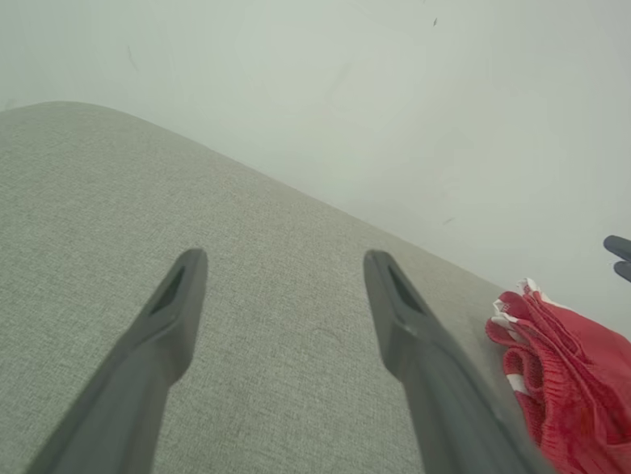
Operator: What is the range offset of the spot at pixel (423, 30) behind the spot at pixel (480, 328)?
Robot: 16.5 cm
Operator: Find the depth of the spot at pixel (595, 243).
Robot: 67.4 cm
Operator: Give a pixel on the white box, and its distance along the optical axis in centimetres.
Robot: No white box in this image
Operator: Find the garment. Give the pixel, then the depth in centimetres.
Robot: (595, 395), 27.6 cm
